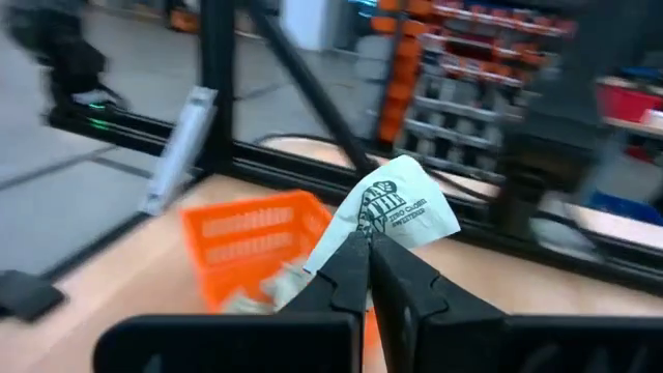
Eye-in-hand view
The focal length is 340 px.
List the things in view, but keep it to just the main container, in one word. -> Basket
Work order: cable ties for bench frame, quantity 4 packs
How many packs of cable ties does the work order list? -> The work order lists 4 packs of cable ties.
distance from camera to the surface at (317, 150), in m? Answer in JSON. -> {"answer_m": 0.501}
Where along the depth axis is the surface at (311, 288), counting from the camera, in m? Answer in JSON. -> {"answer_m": 0.068}
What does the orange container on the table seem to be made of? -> It seems to be made of plastic.
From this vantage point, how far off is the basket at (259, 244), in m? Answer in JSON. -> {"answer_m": 0.289}
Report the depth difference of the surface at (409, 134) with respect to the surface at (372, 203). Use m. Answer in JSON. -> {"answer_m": 1.981}
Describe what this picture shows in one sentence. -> A black gripper holds a white packet with dark printing above a table, with an orange basket and a black frame behind it.
